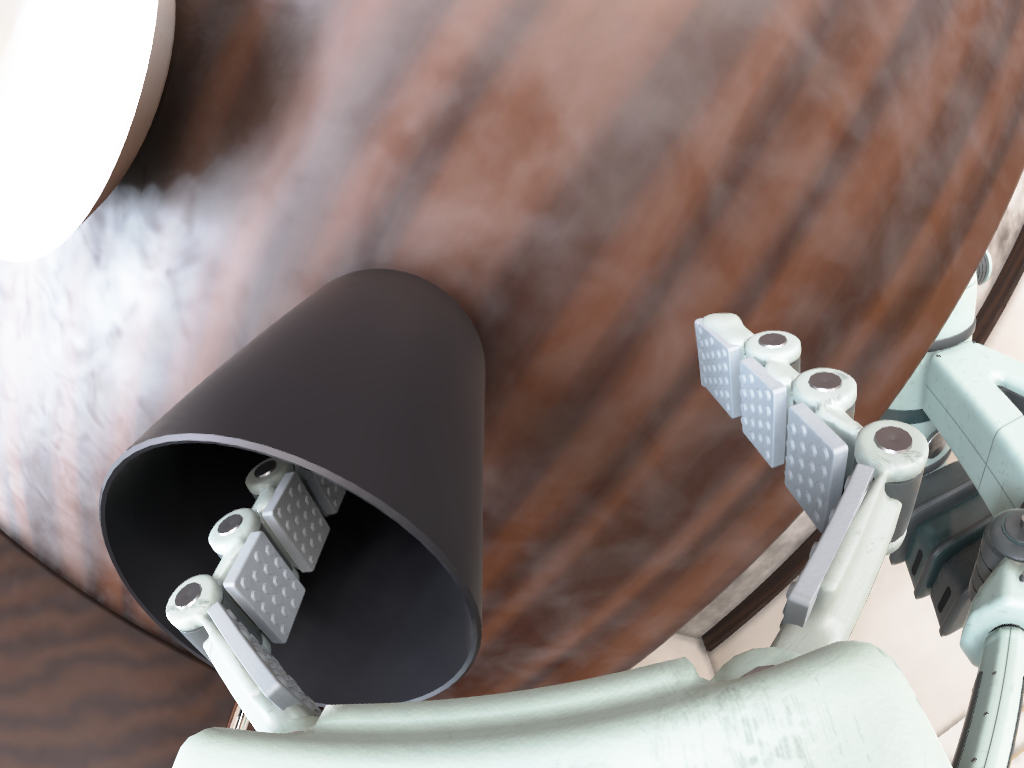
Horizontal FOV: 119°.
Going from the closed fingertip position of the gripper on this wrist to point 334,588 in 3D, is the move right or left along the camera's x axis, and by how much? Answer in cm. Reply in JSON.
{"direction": "left", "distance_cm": 6.5}

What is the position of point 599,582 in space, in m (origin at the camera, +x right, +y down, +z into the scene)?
(0.056, 0.126, 0.293)

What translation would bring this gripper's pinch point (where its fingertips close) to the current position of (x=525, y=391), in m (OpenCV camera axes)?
(0.006, -0.001, 0.081)

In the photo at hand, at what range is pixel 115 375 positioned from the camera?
222 millimetres

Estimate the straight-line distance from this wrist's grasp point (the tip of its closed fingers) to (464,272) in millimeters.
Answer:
79

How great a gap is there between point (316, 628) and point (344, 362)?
0.10 meters

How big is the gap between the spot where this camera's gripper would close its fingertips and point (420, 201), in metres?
0.10

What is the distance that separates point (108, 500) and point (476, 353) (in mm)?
141

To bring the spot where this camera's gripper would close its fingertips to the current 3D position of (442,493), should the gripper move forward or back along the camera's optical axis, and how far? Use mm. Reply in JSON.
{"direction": "back", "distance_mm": 48}

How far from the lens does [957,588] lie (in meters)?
0.47

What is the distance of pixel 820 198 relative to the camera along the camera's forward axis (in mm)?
189

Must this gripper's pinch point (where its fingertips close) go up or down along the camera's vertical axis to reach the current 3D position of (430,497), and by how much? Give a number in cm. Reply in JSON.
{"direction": "down", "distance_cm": 1.8}

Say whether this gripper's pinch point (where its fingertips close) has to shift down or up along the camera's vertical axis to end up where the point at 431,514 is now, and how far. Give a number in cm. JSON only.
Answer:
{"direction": "down", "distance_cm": 2.1}

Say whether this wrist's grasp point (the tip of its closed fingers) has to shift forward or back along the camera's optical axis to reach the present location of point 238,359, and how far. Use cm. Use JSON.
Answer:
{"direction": "back", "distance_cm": 3.7}

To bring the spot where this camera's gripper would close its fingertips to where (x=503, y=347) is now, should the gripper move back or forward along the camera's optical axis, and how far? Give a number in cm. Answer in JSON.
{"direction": "forward", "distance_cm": 7.1}

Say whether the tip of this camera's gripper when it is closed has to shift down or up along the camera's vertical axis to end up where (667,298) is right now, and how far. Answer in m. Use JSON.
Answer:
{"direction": "up", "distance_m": 0.043}

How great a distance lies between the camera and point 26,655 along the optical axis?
228mm

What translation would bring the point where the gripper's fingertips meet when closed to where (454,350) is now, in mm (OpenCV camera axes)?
(-20, -16, 17)

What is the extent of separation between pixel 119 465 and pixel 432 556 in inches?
4.36

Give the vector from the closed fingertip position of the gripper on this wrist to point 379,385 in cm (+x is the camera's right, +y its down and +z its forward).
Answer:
(-3.2, -0.4, -3.7)
